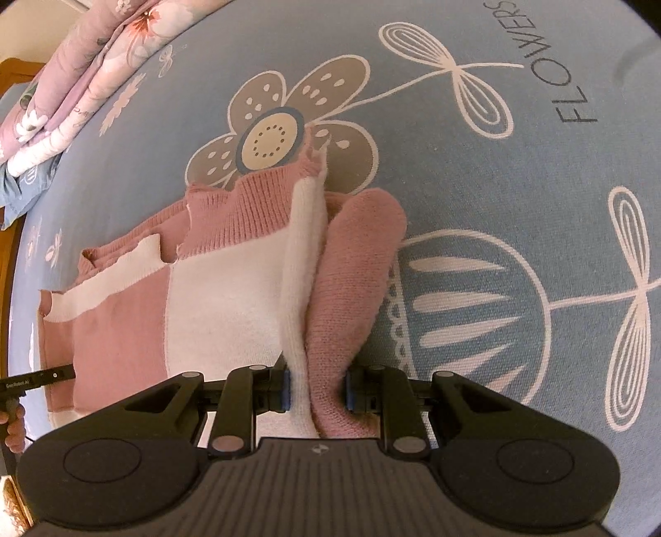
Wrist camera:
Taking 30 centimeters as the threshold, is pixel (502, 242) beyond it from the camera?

No.

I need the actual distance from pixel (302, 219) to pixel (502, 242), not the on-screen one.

Approximately 9 centimeters.

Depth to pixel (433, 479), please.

Approximately 5 centimeters.

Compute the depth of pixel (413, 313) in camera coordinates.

Approximately 14 centimeters.

